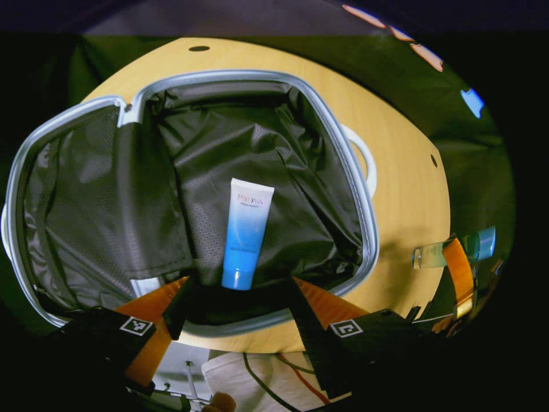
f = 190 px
(1) Find any suitcase handle. Give the pixel, then the depth in centimeters. Don't guess: give "unknown" if it isn't shown.
Solution: [370, 166], 23.0 centimetres
(2) How far does the camera sit from the spot at [173, 194], in centimeters?
Solution: 14.4
(3) At what distance from the camera does the spot at [315, 329] appear, in centimeters?
Solution: 7.5
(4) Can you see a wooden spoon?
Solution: no
